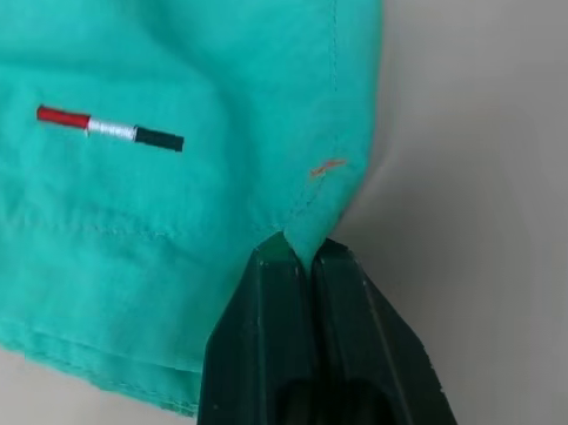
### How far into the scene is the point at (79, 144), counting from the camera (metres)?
0.109 m

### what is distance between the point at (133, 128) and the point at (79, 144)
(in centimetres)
1.4 cm

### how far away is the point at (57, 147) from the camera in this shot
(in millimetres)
110 mm

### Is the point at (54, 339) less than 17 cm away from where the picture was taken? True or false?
true

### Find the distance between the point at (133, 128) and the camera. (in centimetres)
10.8 cm

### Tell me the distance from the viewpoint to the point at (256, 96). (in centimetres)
10.7 cm

